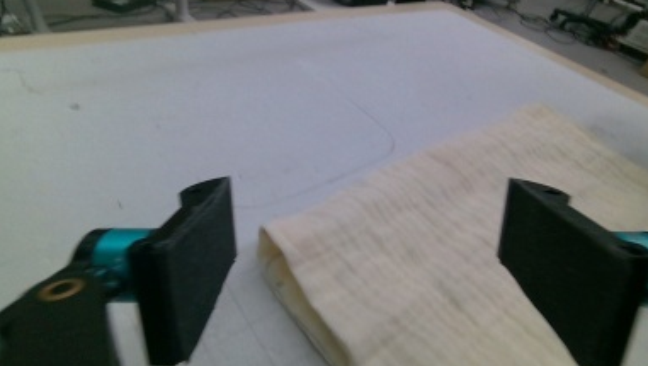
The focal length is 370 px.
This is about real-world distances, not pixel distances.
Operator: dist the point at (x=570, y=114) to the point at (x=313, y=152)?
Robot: Approximately 27.4 cm.
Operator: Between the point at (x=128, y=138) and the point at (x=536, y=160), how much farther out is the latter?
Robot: Approximately 5.4 cm.
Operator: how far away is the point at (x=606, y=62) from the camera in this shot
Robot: Approximately 254.3 cm.
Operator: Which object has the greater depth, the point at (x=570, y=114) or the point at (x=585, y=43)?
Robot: The point at (x=585, y=43).
